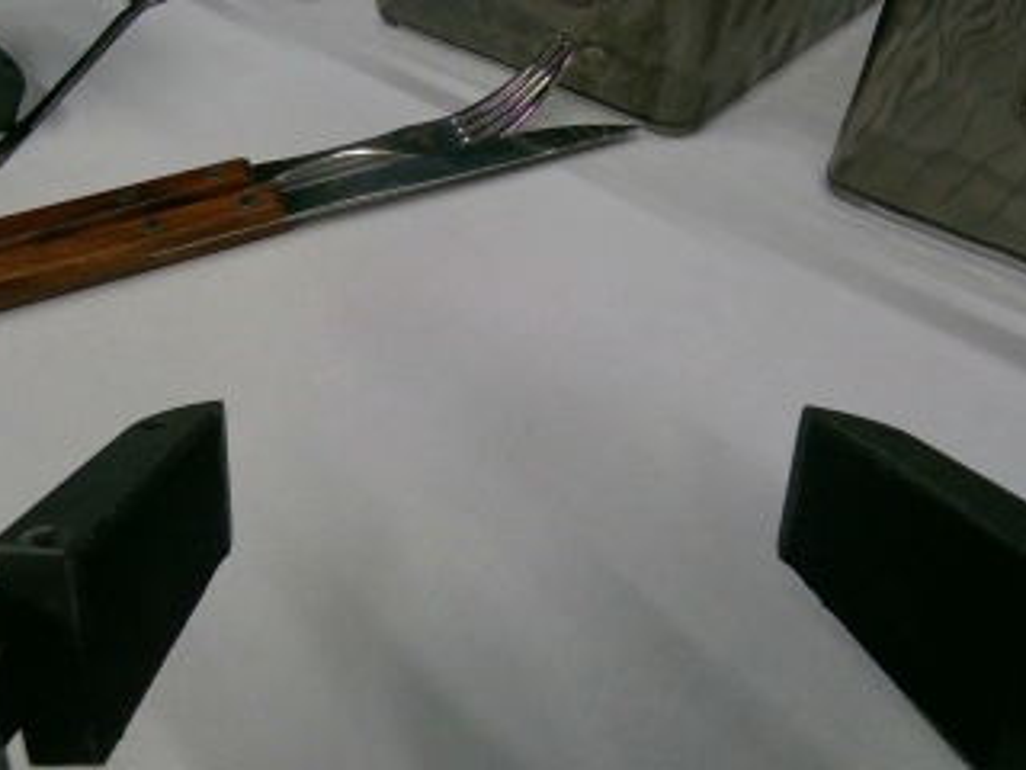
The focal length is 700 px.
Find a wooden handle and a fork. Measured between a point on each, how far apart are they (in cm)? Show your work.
Wooden handle: pixel (36, 267), depth: about 18.8 cm
Fork: pixel (495, 117), depth: about 21.8 cm
Gap across the image: about 13.7 cm
Depth gap = 21.8 - 18.8 = 3.0 cm
Straight-line distance = sqrt(gap across the image^2 + depth gap^2) = sqrt(13.7^2 + 3.0^2) = 14.0 cm
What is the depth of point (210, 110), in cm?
25.2
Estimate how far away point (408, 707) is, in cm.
11.4
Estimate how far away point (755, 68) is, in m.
0.21
